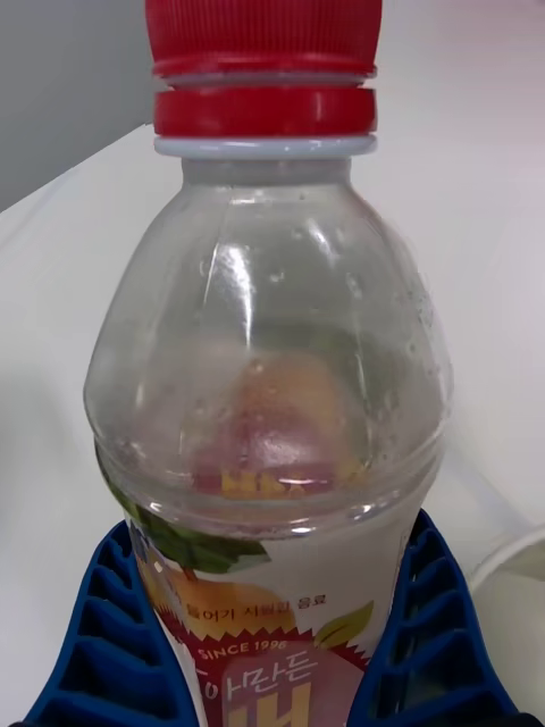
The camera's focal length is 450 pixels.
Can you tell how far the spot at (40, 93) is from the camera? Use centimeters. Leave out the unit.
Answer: 75.9
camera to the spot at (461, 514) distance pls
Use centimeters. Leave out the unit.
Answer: 43.1
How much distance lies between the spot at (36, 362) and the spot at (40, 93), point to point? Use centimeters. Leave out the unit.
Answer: 49.8
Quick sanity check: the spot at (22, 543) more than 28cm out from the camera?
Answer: yes
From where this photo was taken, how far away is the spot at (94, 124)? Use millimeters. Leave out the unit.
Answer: 843
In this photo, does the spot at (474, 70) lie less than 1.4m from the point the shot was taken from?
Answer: yes
